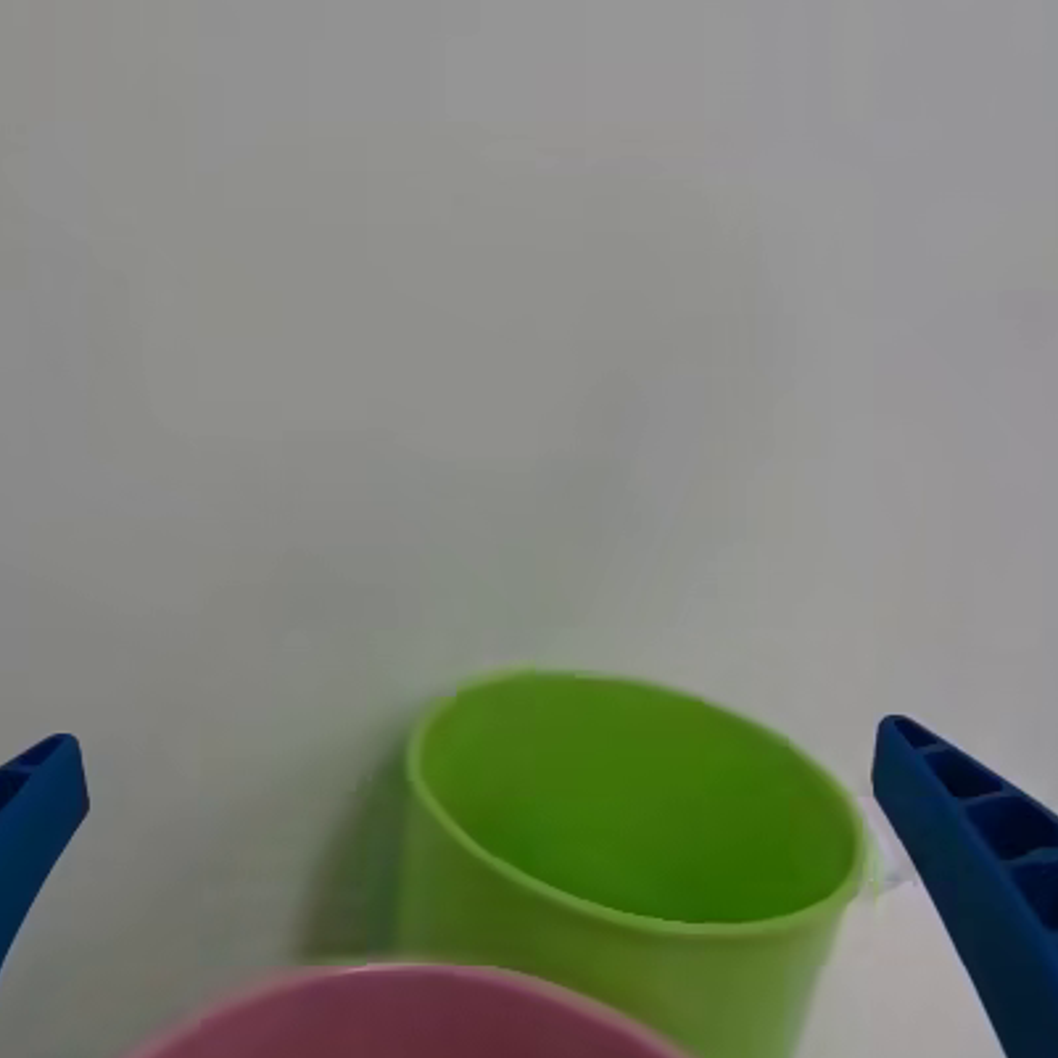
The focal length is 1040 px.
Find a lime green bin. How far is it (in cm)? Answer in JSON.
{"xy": [623, 885], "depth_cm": 44.6}
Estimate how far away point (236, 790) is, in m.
0.38
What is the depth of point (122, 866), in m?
0.36
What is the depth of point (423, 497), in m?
0.38
